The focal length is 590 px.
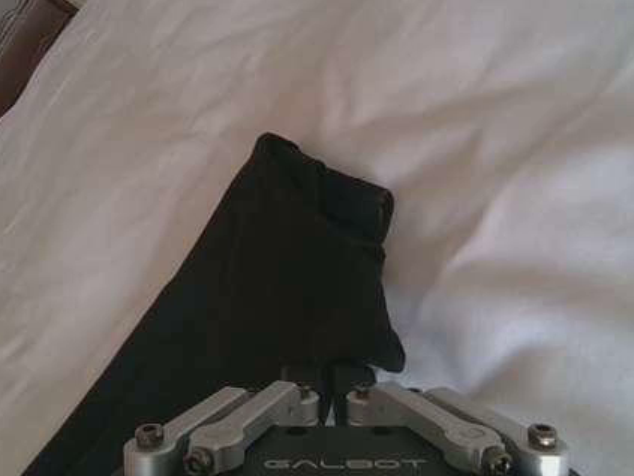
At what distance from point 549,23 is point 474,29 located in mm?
39

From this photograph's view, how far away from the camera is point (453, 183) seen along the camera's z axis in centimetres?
25.6

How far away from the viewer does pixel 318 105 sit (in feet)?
1.211

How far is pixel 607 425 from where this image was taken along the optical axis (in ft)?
0.575

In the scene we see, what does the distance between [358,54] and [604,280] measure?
8.37 inches

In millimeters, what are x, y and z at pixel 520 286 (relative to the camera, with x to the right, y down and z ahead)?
(73, 18, 213)

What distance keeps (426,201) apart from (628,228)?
0.284 feet

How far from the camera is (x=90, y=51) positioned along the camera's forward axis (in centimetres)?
97.1

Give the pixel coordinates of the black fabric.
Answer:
(260, 283)

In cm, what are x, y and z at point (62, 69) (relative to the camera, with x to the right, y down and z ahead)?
(-47.8, -31.6, 108.3)

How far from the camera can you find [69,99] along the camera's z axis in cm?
88.9

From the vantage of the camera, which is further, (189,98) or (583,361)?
(189,98)

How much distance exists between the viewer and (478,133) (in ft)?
0.842

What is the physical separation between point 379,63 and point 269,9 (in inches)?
8.64

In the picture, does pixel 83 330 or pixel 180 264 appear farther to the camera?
pixel 83 330

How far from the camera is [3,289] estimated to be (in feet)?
2.158

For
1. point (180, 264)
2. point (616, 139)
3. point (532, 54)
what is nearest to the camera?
point (616, 139)

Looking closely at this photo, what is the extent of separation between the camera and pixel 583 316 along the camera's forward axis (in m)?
0.194
